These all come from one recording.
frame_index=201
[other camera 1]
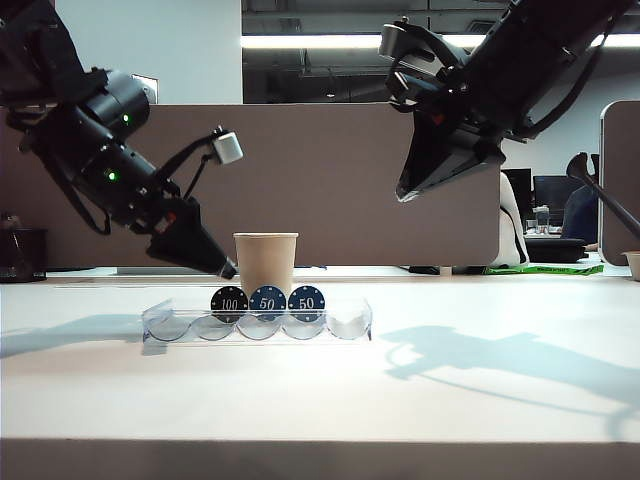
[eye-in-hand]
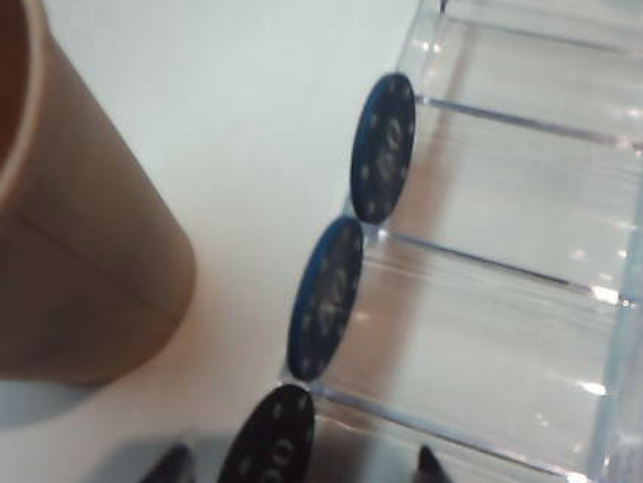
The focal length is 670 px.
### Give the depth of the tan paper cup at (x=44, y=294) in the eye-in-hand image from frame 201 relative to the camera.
Around 11.6cm

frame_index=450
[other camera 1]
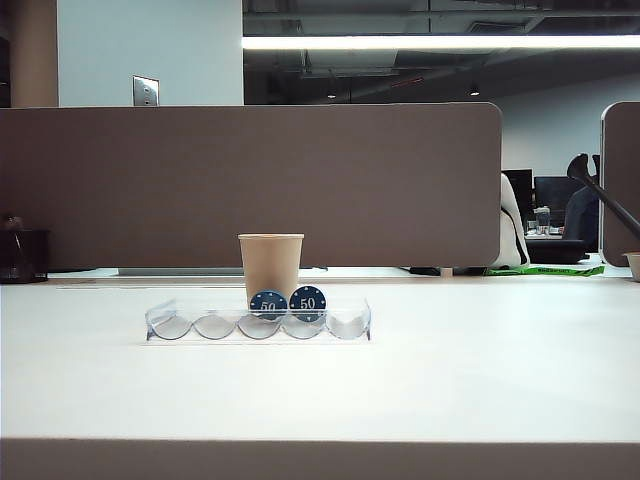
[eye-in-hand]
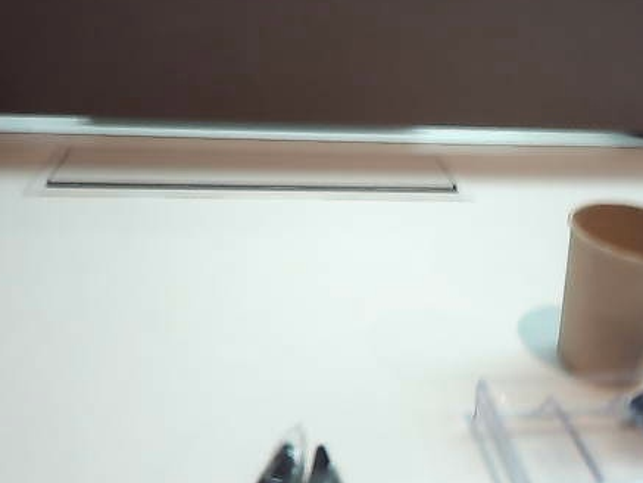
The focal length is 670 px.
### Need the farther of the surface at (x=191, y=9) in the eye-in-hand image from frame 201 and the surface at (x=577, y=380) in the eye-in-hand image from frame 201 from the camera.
The surface at (x=191, y=9) in the eye-in-hand image from frame 201

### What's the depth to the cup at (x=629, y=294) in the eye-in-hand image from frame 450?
Around 34.8cm

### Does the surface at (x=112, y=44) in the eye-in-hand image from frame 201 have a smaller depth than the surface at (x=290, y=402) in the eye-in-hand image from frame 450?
Yes

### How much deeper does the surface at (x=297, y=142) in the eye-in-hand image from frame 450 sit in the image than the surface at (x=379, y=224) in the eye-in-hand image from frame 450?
Around 16.9cm

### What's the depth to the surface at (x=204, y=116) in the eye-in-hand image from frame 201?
Around 20.2cm

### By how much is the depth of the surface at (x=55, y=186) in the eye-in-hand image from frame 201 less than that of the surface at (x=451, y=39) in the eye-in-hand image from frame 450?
57.3cm

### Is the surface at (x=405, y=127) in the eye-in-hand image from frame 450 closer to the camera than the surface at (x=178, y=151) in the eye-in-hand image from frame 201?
No

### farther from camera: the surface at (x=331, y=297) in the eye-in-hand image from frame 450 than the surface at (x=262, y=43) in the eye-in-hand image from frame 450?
No

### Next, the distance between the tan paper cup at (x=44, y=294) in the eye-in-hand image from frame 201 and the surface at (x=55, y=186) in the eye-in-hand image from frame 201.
Around 2.2cm

